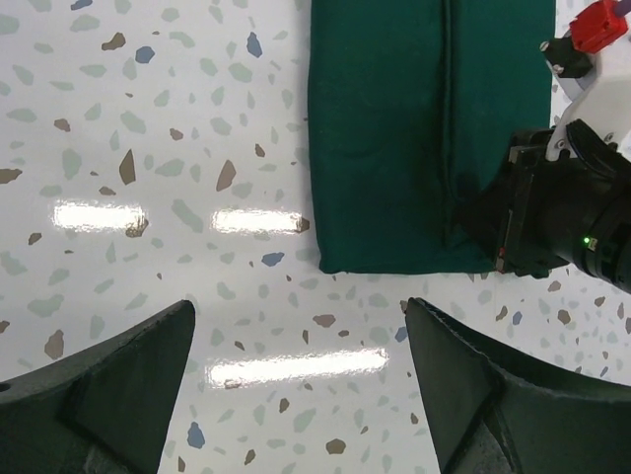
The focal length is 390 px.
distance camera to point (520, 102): 38.3 centimeters
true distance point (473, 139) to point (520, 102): 7.7 centimeters
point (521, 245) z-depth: 25.6 centimeters
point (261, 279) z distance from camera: 32.4 centimeters
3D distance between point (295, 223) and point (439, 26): 22.9 centimeters
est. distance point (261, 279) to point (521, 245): 19.9 centimeters
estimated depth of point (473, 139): 35.8 centimeters
